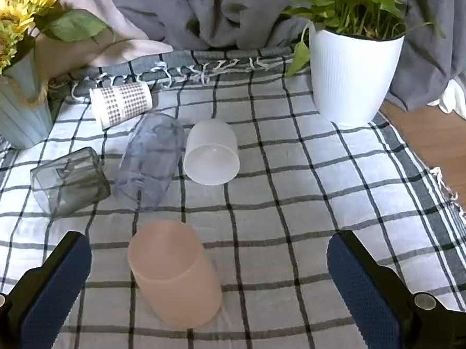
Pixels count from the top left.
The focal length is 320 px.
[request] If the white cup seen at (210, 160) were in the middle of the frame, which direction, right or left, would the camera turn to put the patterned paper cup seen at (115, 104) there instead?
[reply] left
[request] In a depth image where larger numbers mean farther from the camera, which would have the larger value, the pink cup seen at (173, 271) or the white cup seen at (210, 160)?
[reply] the white cup
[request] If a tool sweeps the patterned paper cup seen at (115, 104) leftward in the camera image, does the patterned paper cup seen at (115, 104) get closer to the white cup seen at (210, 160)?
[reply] no
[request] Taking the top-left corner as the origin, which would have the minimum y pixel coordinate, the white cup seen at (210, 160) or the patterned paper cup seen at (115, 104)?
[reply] the patterned paper cup
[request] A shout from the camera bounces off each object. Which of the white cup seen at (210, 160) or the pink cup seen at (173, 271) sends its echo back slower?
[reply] the white cup
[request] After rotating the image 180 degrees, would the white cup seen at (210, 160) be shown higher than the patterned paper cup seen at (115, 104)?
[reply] yes
